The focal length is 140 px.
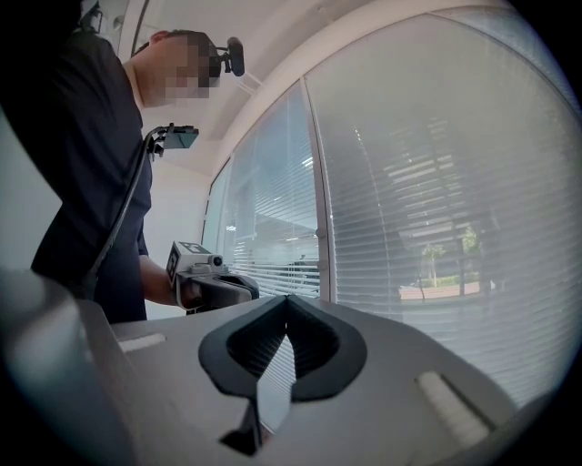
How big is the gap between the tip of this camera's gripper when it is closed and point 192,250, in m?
0.180

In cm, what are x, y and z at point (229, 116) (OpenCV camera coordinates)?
(-92.6, -178.0, 172.8)

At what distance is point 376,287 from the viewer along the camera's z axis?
0.269 metres

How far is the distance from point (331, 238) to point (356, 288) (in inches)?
5.93

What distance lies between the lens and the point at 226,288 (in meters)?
0.154

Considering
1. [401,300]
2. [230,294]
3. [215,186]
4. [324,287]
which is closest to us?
[230,294]

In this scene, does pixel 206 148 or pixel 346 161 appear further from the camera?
pixel 206 148

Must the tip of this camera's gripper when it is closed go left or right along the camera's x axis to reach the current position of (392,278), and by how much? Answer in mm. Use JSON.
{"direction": "right", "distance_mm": 233}

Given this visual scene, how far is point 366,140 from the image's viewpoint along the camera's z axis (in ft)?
1.112

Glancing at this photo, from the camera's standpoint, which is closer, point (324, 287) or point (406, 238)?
point (406, 238)

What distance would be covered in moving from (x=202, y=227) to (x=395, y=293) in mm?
2096

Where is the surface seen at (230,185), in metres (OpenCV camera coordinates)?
(-0.511, -0.383, 1.142)

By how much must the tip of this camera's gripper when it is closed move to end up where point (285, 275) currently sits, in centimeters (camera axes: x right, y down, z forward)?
(-0.5, 13.2, 42.0)

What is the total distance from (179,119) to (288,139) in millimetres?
2354

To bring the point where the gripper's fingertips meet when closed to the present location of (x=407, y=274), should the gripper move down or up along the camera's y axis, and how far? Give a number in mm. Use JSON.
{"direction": "down", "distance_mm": 43}

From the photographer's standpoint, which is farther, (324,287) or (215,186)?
(215,186)

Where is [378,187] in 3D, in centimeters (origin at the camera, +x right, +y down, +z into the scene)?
(22.8, -10.2, 30.3)

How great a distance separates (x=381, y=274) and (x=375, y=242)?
2.94 inches

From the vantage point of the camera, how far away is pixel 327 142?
1.460 feet

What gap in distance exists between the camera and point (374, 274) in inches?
10.97

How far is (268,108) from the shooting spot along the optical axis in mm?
896

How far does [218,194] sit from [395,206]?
152.6cm

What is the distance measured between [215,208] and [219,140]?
1636mm

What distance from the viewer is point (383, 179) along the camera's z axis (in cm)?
29.7

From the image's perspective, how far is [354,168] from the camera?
1.181 ft

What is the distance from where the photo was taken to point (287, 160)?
2.060 feet

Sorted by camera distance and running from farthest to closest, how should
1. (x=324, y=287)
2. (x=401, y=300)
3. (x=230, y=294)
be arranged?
(x=324, y=287), (x=401, y=300), (x=230, y=294)
